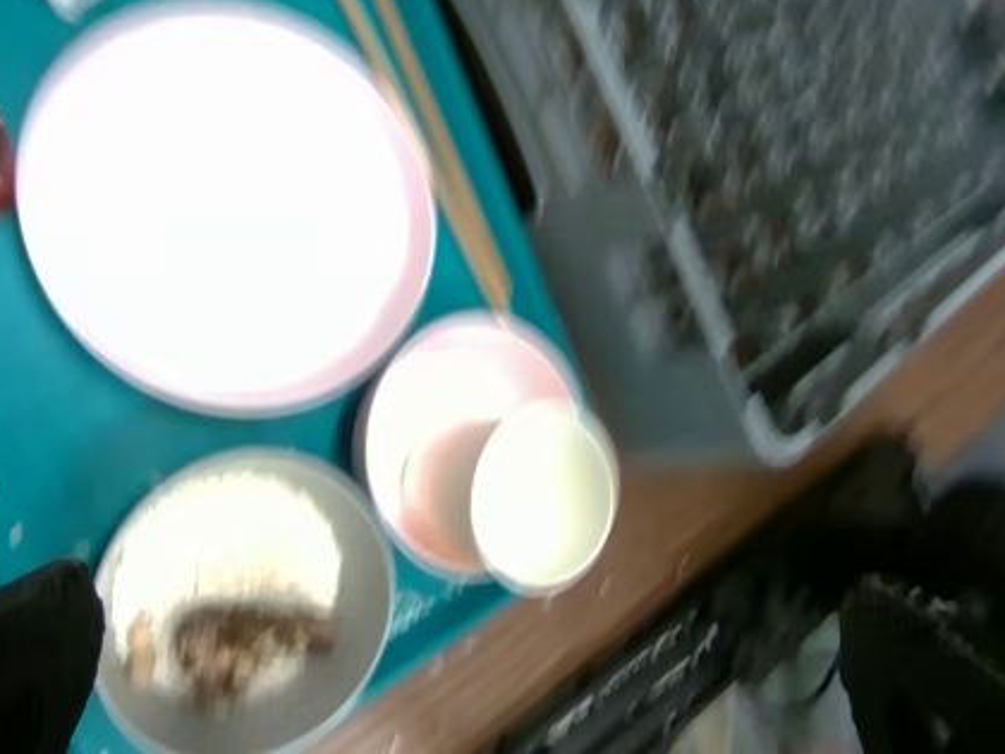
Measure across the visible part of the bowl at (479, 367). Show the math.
Actual size ≈ 11.8 cm
Opposite edges: (399, 544), (512, 319)
Size in pixels = sqrt((512 - 399)^2 + (544 - 319)^2) = 252 px
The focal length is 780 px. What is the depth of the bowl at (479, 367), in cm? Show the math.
Distance = focal length * actual size / size in pixels = 780 * 11.8 / 252 = 36.5 cm
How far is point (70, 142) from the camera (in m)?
0.33
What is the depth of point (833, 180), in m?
0.56
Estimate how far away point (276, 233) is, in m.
0.37
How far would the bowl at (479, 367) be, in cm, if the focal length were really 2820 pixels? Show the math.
Distance = focal length * actual size / size in pixels = 2820 * 11.8 / 252 = 132.0 cm
